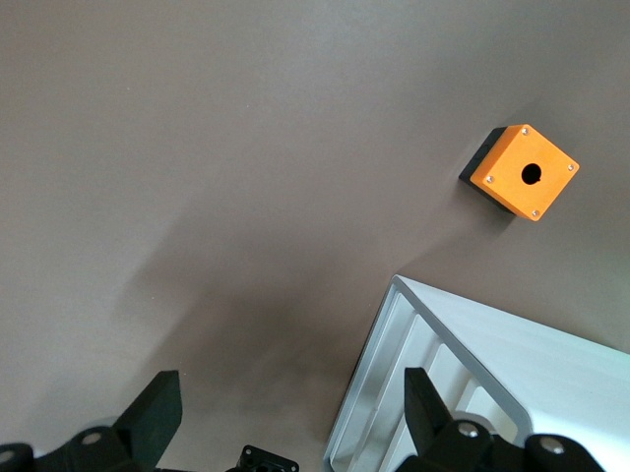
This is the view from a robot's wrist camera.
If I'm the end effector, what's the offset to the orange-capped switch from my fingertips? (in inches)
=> right 8.6, then up 4.1, then forward 9.3
